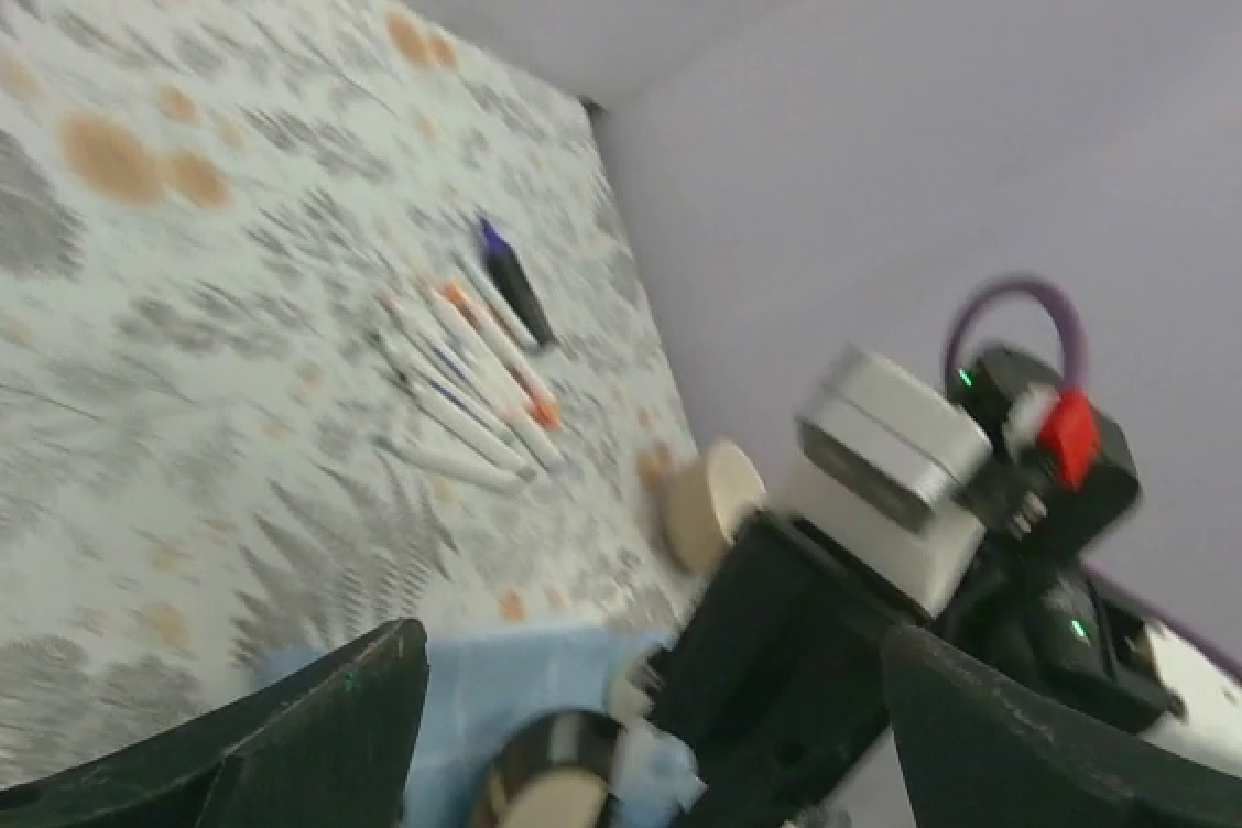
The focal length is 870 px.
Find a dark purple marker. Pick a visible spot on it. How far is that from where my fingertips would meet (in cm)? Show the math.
Where the fingertips would meet: pixel (653, 641), depth ≈ 14.9 cm
Dark purple marker: pixel (498, 258), depth ≈ 58.7 cm
Ahead = object depth - fingertip depth = 58.7 - 14.9 = 43.8 cm
Right of the fingertips ≈ -10.9 cm
Down from the fingertips ≈ -20.7 cm
Total distance = √(ahead² + right² + down²) = √(43.8² + (-10.9)² + (-20.7)²) = 49.7 cm
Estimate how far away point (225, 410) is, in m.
0.380
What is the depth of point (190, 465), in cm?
35.9
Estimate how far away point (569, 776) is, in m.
0.488
